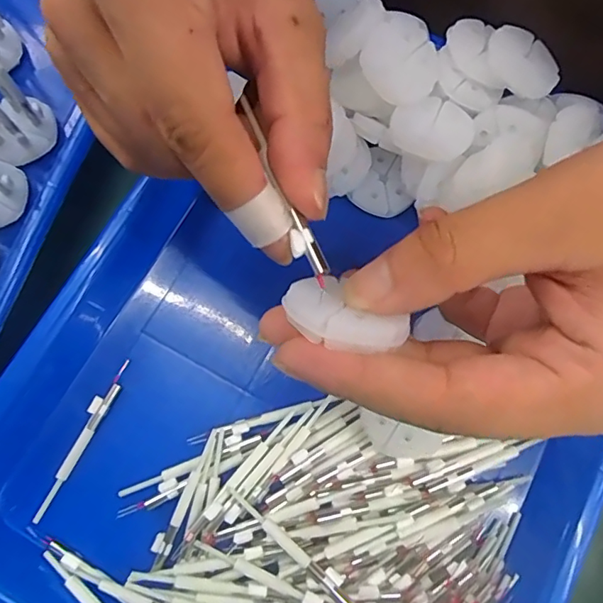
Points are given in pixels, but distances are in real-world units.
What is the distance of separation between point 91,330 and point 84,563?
0.339 ft

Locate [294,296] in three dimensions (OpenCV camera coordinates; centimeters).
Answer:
(-0.2, -0.2, 15.7)

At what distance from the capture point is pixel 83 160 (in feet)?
0.830

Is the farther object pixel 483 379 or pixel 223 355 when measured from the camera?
pixel 223 355

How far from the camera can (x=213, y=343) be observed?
0.844ft

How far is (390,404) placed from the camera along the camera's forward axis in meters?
0.135

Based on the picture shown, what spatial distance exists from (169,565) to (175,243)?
0.151 m

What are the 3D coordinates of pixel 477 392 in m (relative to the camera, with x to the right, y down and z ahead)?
(0.044, 0.023, 0.129)

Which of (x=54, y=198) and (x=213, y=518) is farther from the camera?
(x=54, y=198)

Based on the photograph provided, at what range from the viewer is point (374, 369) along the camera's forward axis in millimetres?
136

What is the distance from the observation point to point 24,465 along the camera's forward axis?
0.235m

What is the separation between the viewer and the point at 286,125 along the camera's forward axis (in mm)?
152

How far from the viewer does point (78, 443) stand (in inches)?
9.27

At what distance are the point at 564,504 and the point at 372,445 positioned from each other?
0.084 m

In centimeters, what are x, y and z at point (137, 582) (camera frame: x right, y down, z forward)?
(-6.9, 11.9, 21.6)

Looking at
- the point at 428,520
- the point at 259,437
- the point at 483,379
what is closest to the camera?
the point at 483,379

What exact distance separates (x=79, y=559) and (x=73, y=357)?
89mm

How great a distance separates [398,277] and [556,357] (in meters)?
0.045

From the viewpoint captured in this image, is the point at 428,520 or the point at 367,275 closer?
the point at 367,275

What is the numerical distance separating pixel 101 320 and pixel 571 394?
0.680 feet

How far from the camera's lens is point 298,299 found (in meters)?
0.156

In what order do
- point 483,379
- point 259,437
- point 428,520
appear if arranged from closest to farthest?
point 483,379 < point 428,520 < point 259,437

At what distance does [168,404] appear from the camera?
24.8 cm
